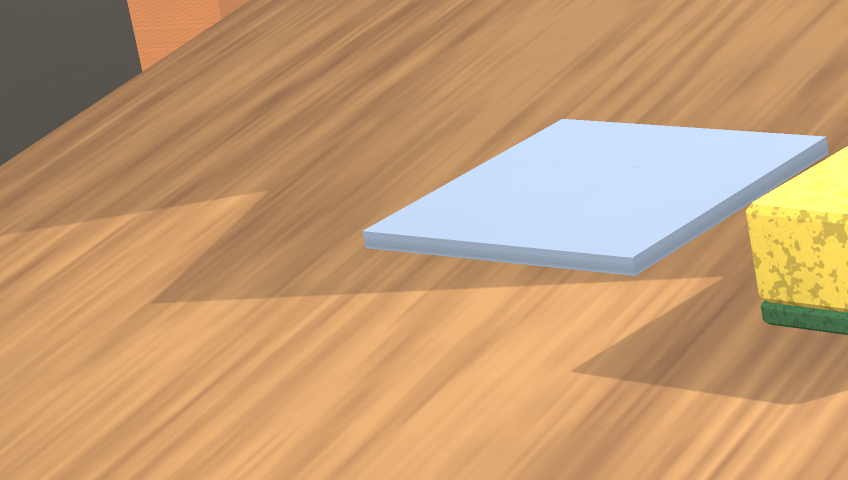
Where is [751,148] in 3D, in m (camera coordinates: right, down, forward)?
(0.099, -0.028, 1.023)

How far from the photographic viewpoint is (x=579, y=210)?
0.997 metres

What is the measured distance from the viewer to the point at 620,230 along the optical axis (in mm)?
974

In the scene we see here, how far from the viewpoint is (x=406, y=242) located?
100.5 cm

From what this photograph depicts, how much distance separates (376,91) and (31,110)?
125.97 inches

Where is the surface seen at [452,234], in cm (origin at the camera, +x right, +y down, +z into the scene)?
(0.8, -0.2, 99.7)

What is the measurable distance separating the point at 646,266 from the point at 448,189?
10.2 centimetres

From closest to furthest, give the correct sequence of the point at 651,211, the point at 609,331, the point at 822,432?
the point at 822,432 → the point at 609,331 → the point at 651,211

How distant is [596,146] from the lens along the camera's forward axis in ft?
3.451

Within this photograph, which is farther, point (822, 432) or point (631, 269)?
point (631, 269)

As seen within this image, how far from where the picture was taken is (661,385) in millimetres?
872

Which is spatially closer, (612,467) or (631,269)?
(612,467)

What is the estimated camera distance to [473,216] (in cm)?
100.9

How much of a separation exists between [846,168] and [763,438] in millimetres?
105

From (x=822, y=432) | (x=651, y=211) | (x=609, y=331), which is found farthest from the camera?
(x=651, y=211)

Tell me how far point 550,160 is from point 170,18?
256.7cm

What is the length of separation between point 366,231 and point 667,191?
3.59 inches

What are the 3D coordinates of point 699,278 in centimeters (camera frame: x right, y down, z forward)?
(7.7, 1.1, 94.1)

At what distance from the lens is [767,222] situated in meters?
0.884

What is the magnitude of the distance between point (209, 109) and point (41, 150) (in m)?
0.061

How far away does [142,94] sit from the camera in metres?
1.224

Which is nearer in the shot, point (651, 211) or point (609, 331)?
point (609, 331)

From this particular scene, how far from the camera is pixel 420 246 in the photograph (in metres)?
1.002
